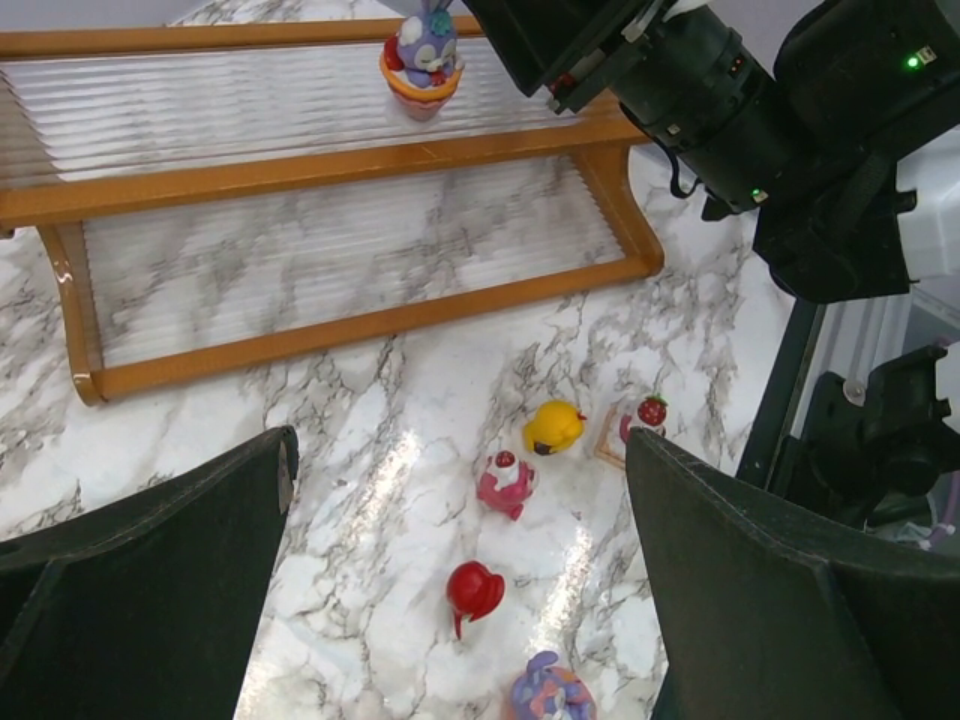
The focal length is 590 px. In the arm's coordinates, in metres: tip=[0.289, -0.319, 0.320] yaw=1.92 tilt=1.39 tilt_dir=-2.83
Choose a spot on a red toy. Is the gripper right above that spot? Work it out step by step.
Red toy: at (474, 591)
Going straight down, the gripper lands at: (384, 603)
Gap right in the image ~ 0.054 m
Gap up in the image ~ 0.003 m
Image right, in the arm's axes = (cos(yaw), sin(yaw)) = (cos(1.92), sin(1.92)) = (-0.342, 0.940)
Image up, in the arm's axes = (-sin(yaw), cos(yaw)) = (-0.940, -0.342)
Move = gap right * image right + gap up * image up = 0.054 * (-0.342, 0.940) + 0.003 * (-0.940, -0.342) = (-0.021, 0.050) m
New position = tip + move = (0.289, -0.319) + (-0.021, 0.050) = (0.268, -0.269) m
Distance to move = sqrt((-0.021)**2 + 0.050**2) = 0.054 m
Lined up (within 0.02 m)? 0.054 >= 0.02, so no
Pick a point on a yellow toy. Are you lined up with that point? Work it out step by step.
Yellow toy: at (555, 428)
Going straight down, the gripper lands at: (384, 603)
Gap right in the image ~ 0.113 m
Gap up in the image ~ 0.118 m
Image right, in the arm's axes = (cos(yaw), sin(yaw)) = (cos(1.92), sin(1.92)) = (-0.342, 0.940)
Image up, in the arm's axes = (-sin(yaw), cos(yaw)) = (-0.940, -0.342)
Move = gap right * image right + gap up * image up = 0.113 * (-0.342, 0.940) + 0.118 * (-0.940, -0.342) = (-0.150, 0.066) m
New position = tip + move = (0.289, -0.319) + (-0.150, 0.066) = (0.139, -0.253) m
Distance to move = sqrt((-0.150)**2 + 0.066**2) = 0.164 m
Lined up (within 0.02 m)? 0.164 >= 0.02, so no
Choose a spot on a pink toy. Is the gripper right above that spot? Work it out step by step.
Pink toy: at (507, 480)
Going straight down, the gripper lands at: (384, 603)
Gap right in the image ~ 0.074 m
Gap up in the image ~ 0.074 m
Image right, in the arm's axes = (cos(yaw), sin(yaw)) = (cos(1.92), sin(1.92)) = (-0.342, 0.940)
Image up, in the arm's axes = (-sin(yaw), cos(yaw)) = (-0.940, -0.342)
Move = gap right * image right + gap up * image up = 0.074 * (-0.342, 0.940) + 0.074 * (-0.940, -0.342) = (-0.095, 0.044) m
New position = tip + move = (0.289, -0.319) + (-0.095, 0.044) = (0.194, -0.275) m
Distance to move = sqrt((-0.095)**2 + 0.044**2) = 0.105 m
Lined up (within 0.02 m)? 0.105 >= 0.02, so no
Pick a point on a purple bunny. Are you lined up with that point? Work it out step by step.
Purple bunny: at (428, 33)
Going straight down, the gripper lands at: (384, 603)
Gap right in the image ~ -0.013 m (as if seen from straight overhead; perspective puts the point's pixel right of the landing spot)
Gap up in the image ~ 0.273 m
Image right, in the arm's axes = (cos(yaw), sin(yaw)) = (cos(1.92), sin(1.92)) = (-0.342, 0.940)
Image up, in the arm's axes = (-sin(yaw), cos(yaw)) = (-0.940, -0.342)
Move = gap right * image right + gap up * image up = -0.013 * (-0.342, 0.940) + 0.273 * (-0.940, -0.342) = (-0.252, -0.106) m
New position = tip + move = (0.289, -0.319) + (-0.252, -0.106) = (0.037, -0.425) m
Distance to move = sqrt((-0.252)**2 + (-0.106)**2) = 0.273 m
Lined up (within 0.02 m)? 0.273 >= 0.02, so no
